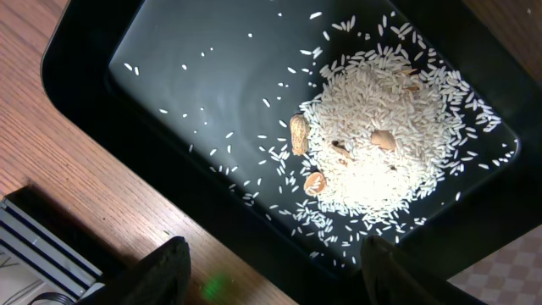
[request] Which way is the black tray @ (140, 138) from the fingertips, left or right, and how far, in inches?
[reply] Left 3.7 in
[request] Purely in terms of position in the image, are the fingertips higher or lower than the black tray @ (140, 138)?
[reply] Lower
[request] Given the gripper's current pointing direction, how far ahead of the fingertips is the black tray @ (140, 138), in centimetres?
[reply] Approximately 10.8 cm
